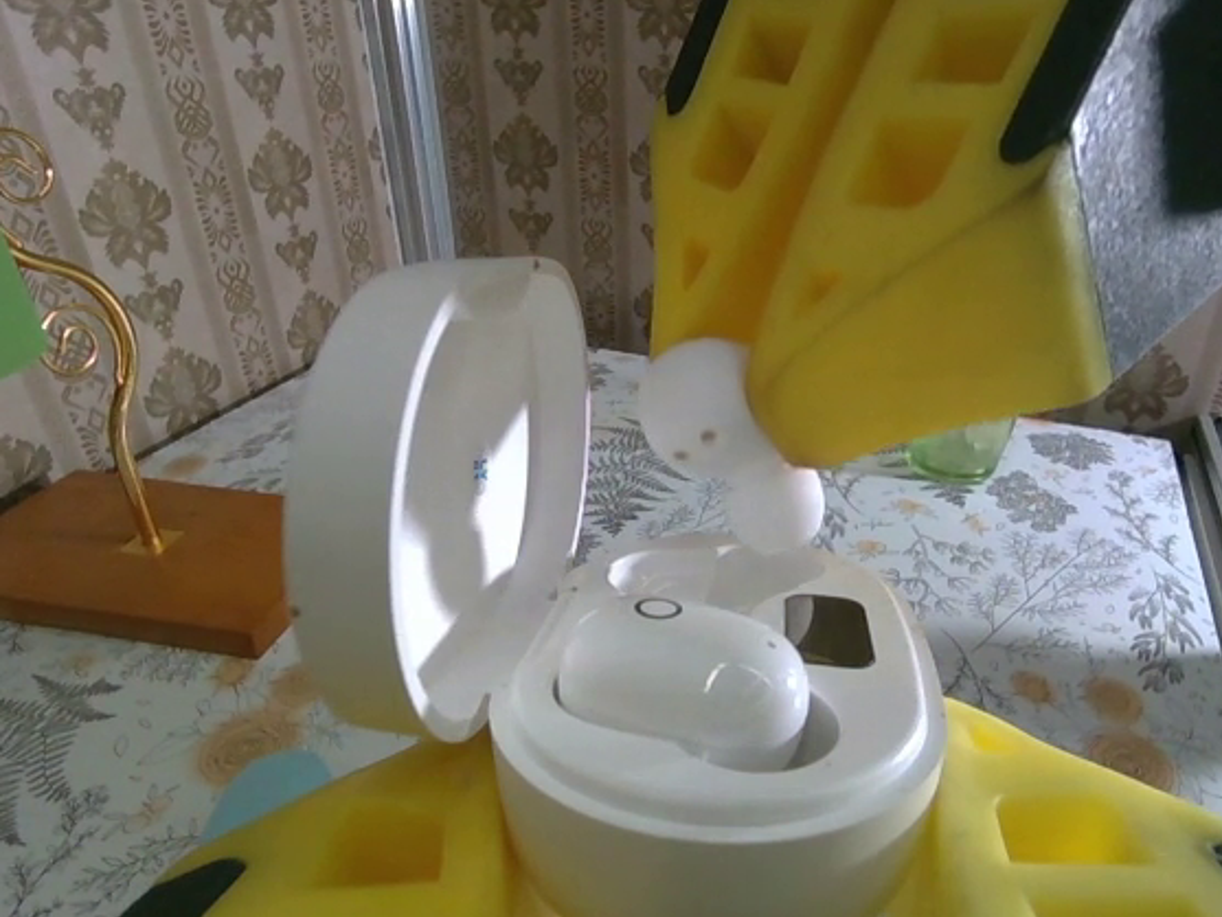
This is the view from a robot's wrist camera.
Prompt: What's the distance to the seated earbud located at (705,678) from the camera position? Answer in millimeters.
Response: 67 millimeters.

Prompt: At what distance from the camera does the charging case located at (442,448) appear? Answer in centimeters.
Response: 8.4 centimeters.

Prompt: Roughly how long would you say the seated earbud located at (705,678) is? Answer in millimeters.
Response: 21 millimeters.

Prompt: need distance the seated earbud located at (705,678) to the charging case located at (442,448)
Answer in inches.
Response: 1.4 inches.

